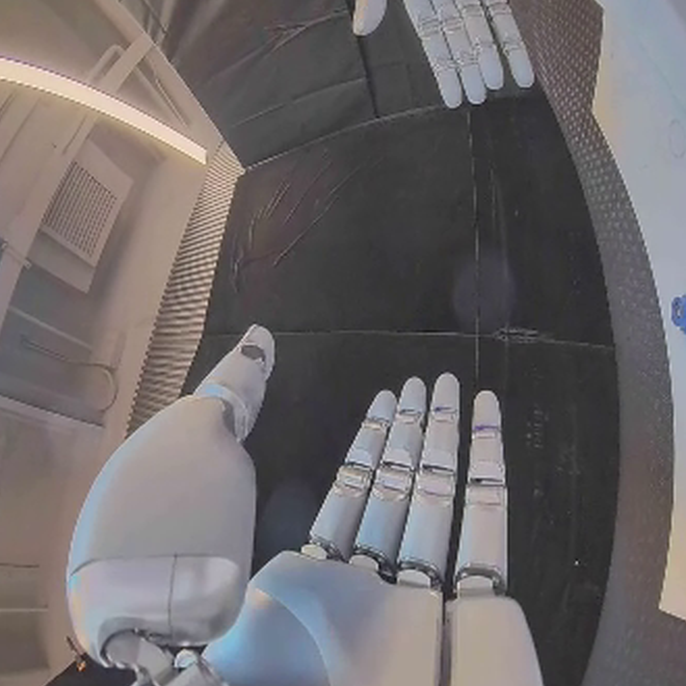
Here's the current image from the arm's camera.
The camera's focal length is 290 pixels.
depth from camera for the point at (59, 441)
Use millimeters.
952 mm.
From this vantage point, how far off is the point at (304, 179) (millimeters)?
1092 mm.
Report the depth value at the point at (433, 362). Use millimeters.
686 mm.
Quick one: depth of the point at (61, 312) (millimeters)?
1102 mm.
